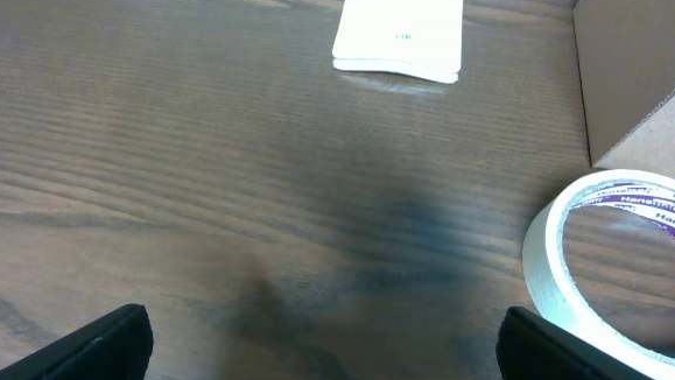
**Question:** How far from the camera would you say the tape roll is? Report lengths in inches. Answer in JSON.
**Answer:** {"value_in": 7.0}

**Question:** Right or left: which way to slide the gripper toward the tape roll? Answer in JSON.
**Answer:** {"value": "right"}

